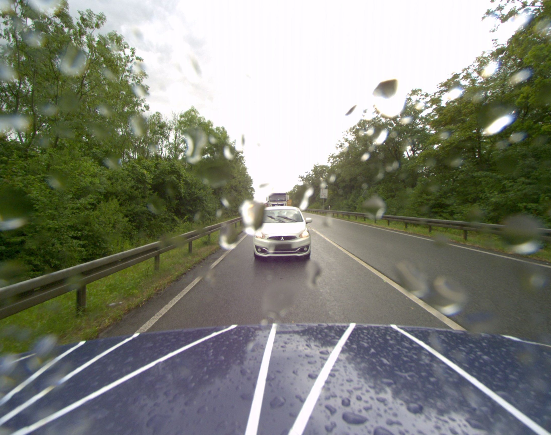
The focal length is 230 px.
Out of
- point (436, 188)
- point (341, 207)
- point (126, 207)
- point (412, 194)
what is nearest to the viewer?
point (126, 207)

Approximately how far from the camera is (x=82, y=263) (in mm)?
7024

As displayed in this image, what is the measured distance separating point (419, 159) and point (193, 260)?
57.0 ft

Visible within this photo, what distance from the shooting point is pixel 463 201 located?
12.9 m

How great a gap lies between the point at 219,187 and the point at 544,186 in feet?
86.8

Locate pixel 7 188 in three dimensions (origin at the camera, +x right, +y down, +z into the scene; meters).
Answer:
(-6.58, -0.72, 5.64)

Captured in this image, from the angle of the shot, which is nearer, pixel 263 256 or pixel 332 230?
pixel 263 256

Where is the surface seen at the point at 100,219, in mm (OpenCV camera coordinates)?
(-5943, 60, 7848)

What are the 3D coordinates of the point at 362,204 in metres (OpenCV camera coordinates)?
(9.39, -1.45, 24.75)

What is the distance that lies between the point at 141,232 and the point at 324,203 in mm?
43520

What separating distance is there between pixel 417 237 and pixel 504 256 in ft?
12.9

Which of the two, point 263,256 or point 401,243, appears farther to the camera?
point 401,243

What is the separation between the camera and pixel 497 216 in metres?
9.60

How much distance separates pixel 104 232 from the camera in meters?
7.58

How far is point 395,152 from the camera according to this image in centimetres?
2259

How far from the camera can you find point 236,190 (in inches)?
1532

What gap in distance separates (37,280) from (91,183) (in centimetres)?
412

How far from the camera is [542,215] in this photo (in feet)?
28.9

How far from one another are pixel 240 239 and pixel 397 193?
1754cm

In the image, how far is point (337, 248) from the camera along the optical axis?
27.6 feet

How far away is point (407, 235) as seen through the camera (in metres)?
11.3

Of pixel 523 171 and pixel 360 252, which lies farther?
pixel 523 171

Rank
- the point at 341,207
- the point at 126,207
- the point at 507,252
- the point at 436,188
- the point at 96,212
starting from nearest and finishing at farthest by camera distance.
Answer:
the point at 507,252 < the point at 96,212 < the point at 126,207 < the point at 436,188 < the point at 341,207
